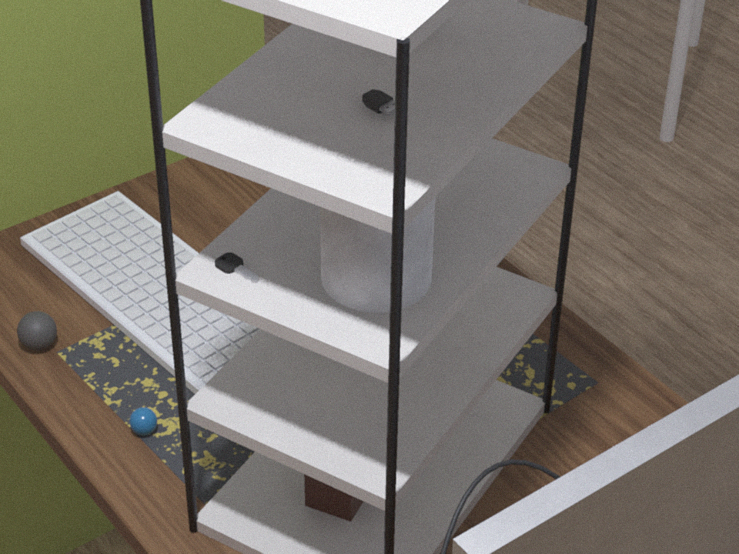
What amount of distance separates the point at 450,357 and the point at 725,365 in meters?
1.37

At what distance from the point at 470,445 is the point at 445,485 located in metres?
0.06

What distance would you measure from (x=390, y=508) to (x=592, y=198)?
1.83 meters

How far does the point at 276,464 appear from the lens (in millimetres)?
1462

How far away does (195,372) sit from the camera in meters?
1.55

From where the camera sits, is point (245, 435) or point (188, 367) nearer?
point (245, 435)

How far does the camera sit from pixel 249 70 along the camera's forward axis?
3.953 feet

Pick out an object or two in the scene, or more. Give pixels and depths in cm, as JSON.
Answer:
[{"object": "ball", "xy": [143, 421], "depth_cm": 149.1}]

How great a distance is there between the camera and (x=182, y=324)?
5.286ft

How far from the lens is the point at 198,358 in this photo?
156.8 cm

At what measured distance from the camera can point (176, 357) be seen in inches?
50.33

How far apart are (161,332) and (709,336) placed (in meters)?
1.35

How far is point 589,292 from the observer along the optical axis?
277.8 cm

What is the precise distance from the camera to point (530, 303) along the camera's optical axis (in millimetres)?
1427

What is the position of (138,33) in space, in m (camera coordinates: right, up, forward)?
(-0.276, 0.291, 1.885)

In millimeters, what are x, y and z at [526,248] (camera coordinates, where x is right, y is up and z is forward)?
(286, 53, 2872)

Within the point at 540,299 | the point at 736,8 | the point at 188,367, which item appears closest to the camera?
the point at 540,299

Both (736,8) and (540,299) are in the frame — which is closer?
(540,299)
